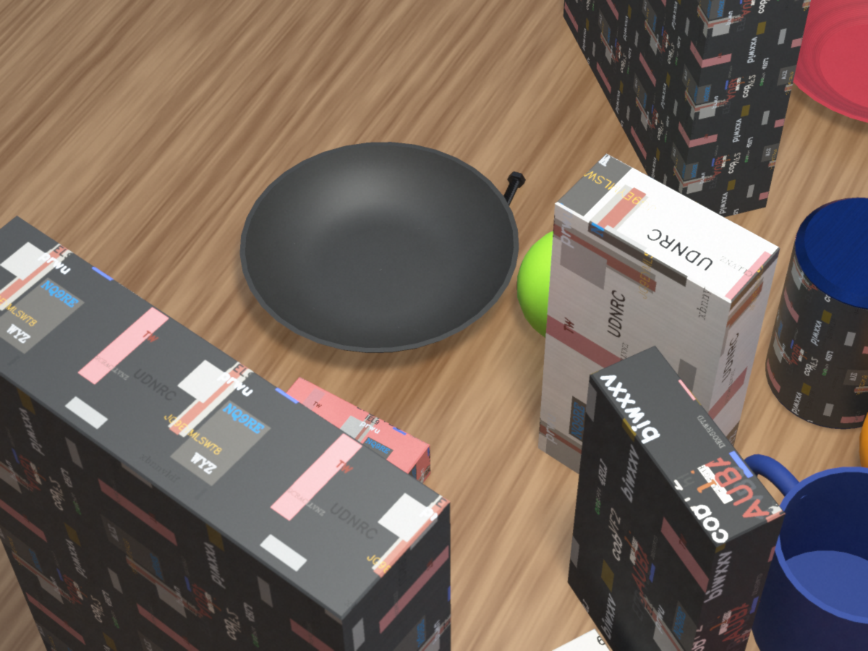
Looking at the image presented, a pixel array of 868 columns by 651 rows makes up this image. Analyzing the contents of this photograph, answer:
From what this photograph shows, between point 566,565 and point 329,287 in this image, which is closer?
point 566,565

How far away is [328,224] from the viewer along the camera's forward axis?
977 mm

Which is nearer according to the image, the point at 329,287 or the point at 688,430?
the point at 688,430

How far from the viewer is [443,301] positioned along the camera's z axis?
37.09 inches

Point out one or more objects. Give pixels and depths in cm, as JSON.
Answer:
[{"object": "box", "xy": [646, 296], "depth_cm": 73.2}, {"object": "mug", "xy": [817, 561], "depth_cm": 83.5}]

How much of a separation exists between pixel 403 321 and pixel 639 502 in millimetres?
268

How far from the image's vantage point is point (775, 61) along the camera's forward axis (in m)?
0.892

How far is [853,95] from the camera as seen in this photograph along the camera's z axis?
1042 mm

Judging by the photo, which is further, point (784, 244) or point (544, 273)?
point (784, 244)

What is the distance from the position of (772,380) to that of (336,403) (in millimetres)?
236

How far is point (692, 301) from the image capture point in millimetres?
712

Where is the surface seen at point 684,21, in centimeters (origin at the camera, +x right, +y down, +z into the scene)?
(13.4, -16.3, 88.5)

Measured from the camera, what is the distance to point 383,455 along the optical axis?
0.848 m

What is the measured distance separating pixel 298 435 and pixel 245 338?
379 millimetres

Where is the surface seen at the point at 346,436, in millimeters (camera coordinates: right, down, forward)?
(-29, 37, 559)

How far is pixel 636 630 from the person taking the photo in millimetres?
765

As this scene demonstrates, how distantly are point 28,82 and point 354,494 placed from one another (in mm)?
607

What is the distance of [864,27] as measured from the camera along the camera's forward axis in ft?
3.547
